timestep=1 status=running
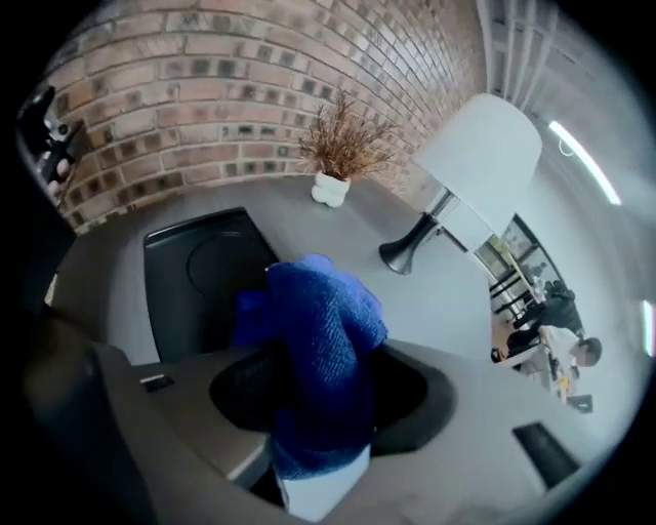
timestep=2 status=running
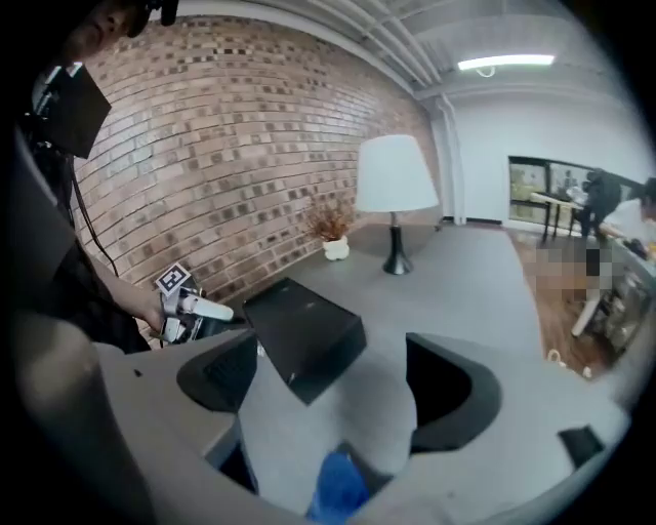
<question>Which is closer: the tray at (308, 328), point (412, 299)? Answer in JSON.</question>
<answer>{"answer": "tray at (308, 328)"}</answer>
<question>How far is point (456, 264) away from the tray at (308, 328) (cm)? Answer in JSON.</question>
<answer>{"answer_cm": 46.2}</answer>
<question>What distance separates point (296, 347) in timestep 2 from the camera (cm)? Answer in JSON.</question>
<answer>{"answer_cm": 21.0}</answer>
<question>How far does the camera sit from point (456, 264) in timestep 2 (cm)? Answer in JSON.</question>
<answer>{"answer_cm": 39.4}</answer>
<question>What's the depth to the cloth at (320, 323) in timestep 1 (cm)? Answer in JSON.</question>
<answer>{"answer_cm": 7.2}</answer>
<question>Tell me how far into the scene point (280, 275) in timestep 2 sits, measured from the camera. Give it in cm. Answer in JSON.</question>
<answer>{"answer_cm": 62.9}</answer>
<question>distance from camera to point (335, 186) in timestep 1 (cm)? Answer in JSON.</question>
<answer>{"answer_cm": 37.2}</answer>
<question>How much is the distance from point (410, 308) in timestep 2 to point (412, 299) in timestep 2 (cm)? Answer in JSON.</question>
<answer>{"answer_cm": 2.8}</answer>
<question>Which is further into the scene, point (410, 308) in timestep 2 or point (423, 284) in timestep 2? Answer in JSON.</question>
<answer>{"answer": "point (423, 284) in timestep 2"}</answer>
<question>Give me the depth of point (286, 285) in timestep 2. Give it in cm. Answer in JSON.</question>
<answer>{"answer_cm": 38.9}</answer>
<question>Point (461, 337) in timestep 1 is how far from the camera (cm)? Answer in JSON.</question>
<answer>{"answer_cm": 27.1}</answer>
